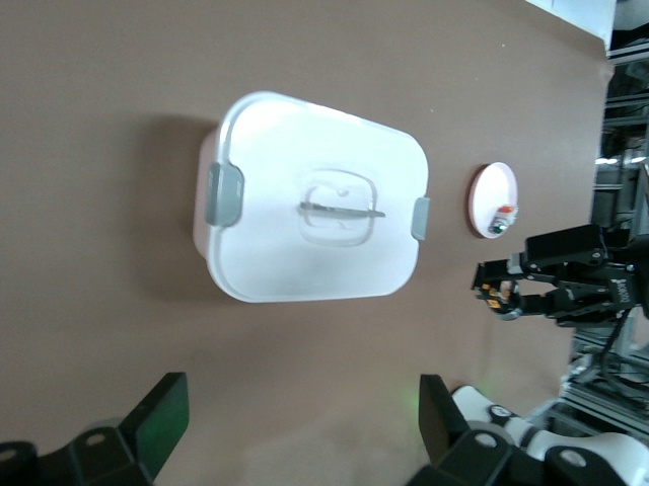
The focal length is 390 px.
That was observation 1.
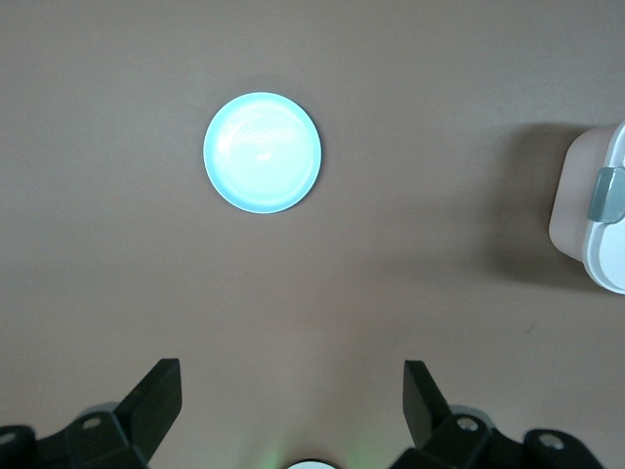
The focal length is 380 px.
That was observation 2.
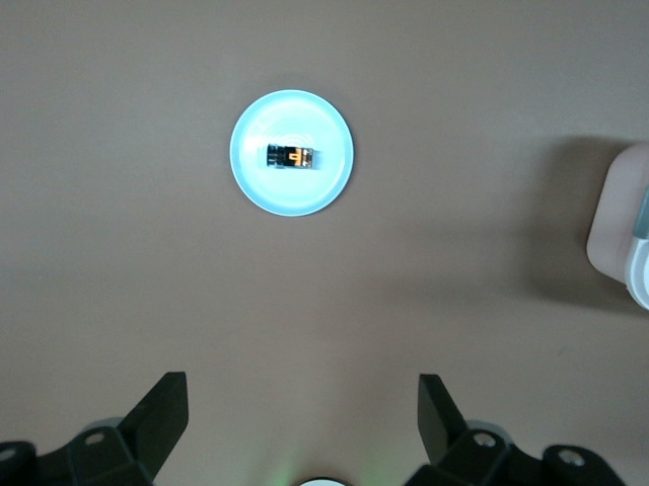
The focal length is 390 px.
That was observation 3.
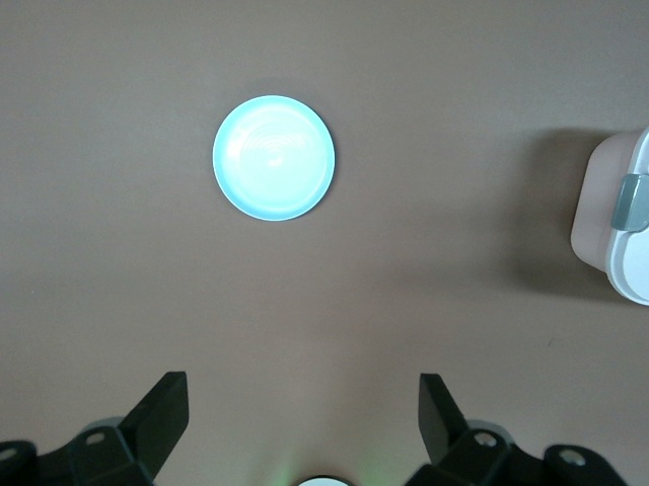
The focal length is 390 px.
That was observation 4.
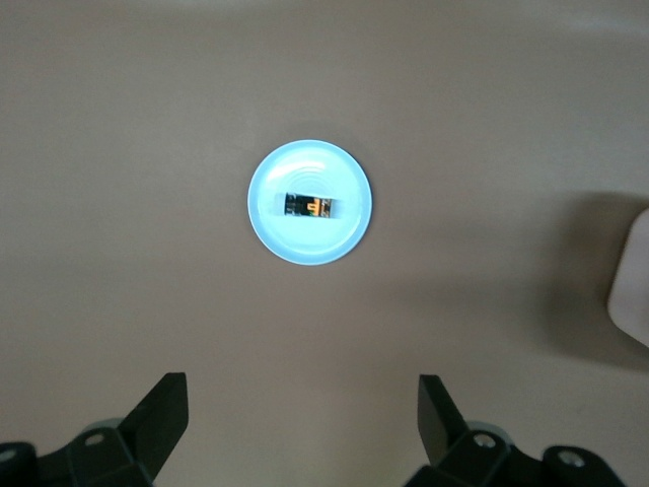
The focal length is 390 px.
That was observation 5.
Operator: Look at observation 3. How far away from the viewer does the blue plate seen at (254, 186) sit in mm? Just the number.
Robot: 606
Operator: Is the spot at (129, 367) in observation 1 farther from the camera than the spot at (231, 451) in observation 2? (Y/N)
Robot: N.
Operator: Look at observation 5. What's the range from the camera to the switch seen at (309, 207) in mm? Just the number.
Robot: 581
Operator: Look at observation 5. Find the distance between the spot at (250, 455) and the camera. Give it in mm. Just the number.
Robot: 677
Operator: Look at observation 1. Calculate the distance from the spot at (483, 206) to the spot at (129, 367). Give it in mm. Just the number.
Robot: 787
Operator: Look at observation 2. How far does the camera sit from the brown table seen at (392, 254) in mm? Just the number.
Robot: 628
